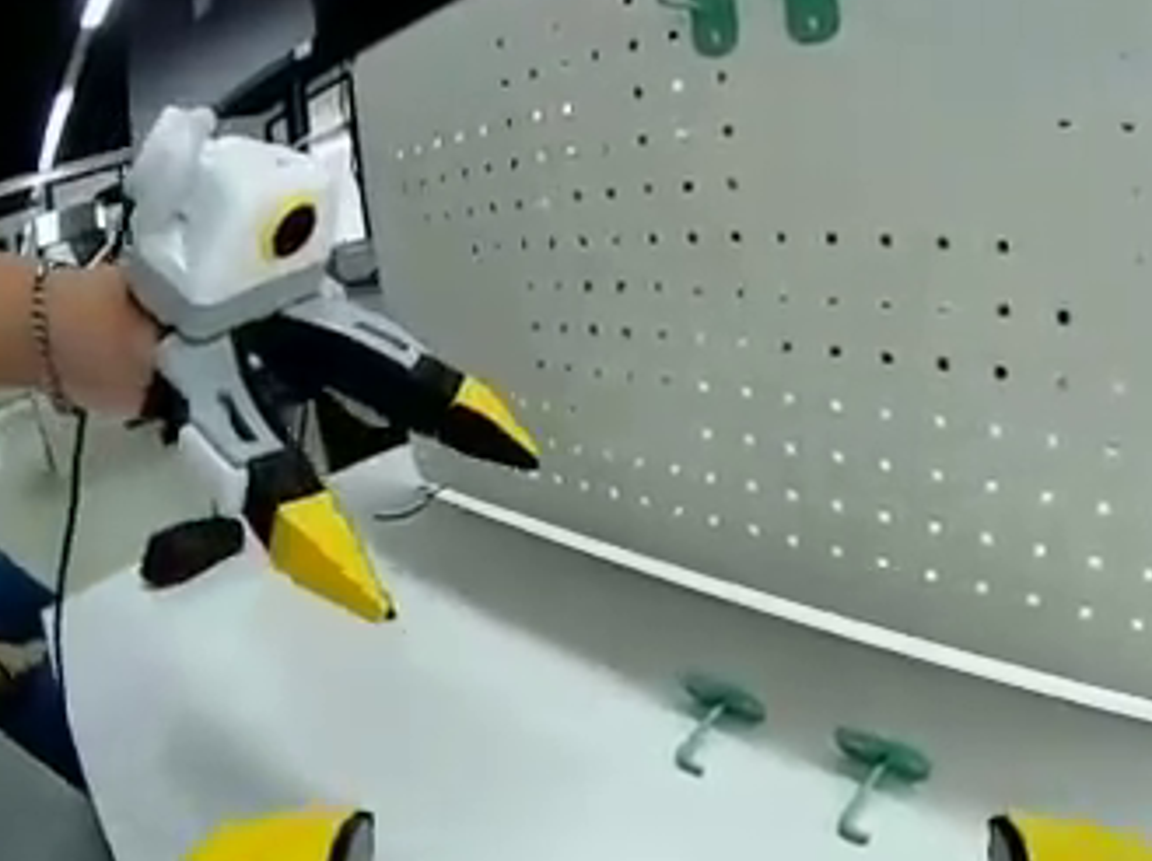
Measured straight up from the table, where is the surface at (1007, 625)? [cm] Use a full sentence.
The surface at (1007, 625) is 3.2 cm above the table.
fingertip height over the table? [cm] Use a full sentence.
The tool tip's height over the table is 13.5 cm.
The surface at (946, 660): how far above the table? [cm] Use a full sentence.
The surface at (946, 660) is 0.0 cm above the table.
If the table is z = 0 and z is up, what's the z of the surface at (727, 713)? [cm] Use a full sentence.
Measured up from the table, the surface at (727, 713) is at 0.0 cm.
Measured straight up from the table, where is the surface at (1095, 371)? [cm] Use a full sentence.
Relative to the table, the height of the surface at (1095, 371) is 15.9 cm.
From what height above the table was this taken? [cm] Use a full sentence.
The camera is 23.6 cm above the table.
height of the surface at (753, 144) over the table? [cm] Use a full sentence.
The surface at (753, 144) is 25.0 cm above the table.
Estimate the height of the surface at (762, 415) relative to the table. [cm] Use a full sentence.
Relative to the table, the height of the surface at (762, 415) is 11.7 cm.
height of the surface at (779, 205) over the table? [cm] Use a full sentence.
The surface at (779, 205) is 22.1 cm above the table.
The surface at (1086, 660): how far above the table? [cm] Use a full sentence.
Relative to the table, the height of the surface at (1086, 660) is 2.5 cm.
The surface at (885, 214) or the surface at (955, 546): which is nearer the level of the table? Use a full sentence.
The one that's lower is the surface at (955, 546).
